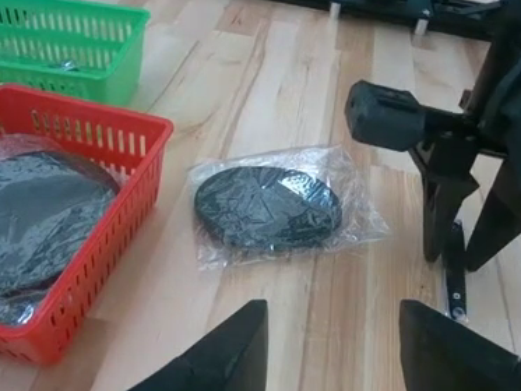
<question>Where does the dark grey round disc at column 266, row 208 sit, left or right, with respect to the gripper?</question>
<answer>left</answer>
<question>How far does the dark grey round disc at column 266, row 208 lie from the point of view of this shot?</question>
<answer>29.8 centimetres</answer>
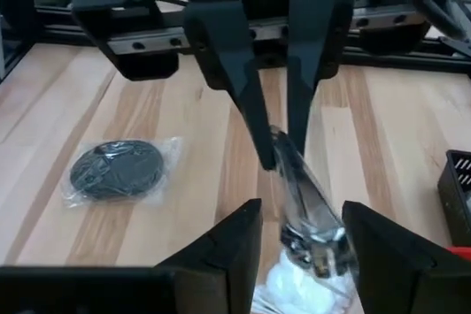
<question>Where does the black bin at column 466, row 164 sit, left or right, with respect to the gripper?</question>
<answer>right</answer>
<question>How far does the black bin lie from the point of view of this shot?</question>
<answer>32.5 centimetres</answer>
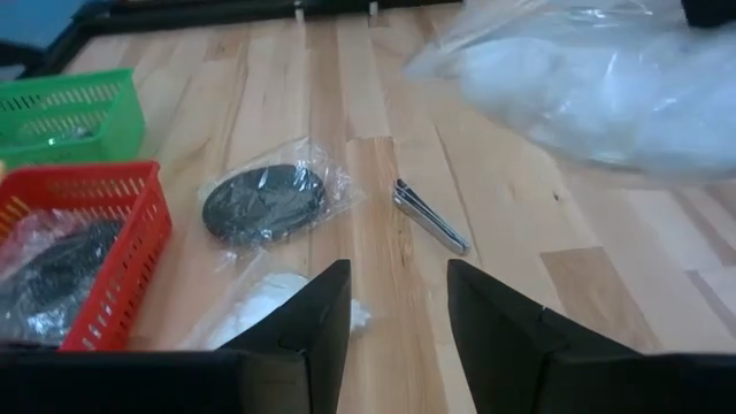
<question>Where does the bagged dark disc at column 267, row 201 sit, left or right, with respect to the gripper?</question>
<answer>left</answer>
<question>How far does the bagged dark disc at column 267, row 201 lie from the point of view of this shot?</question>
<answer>29.8 centimetres</answer>
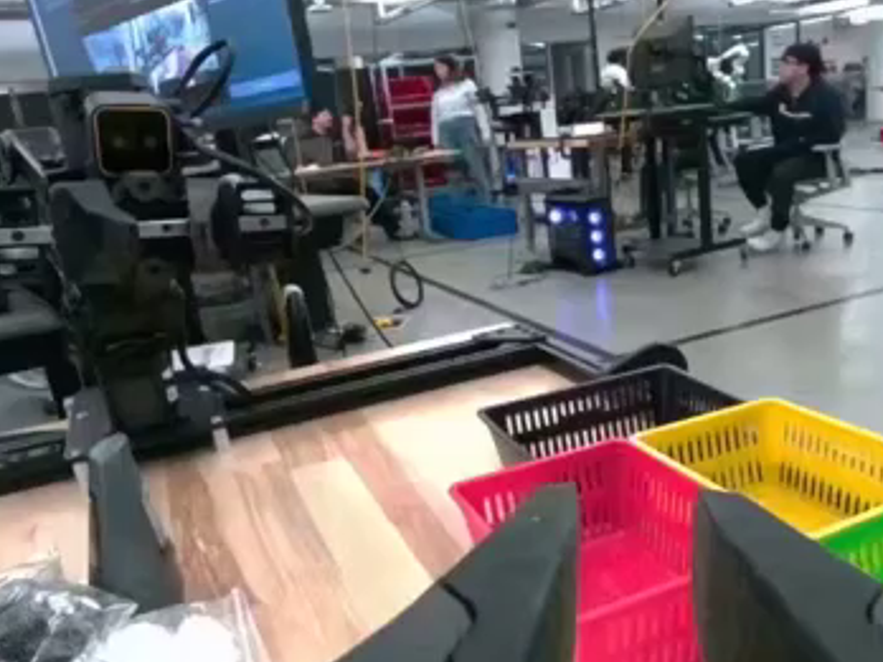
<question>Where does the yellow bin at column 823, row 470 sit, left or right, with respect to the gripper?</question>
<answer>right</answer>
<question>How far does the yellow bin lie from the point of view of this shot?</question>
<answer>49.2 centimetres</answer>
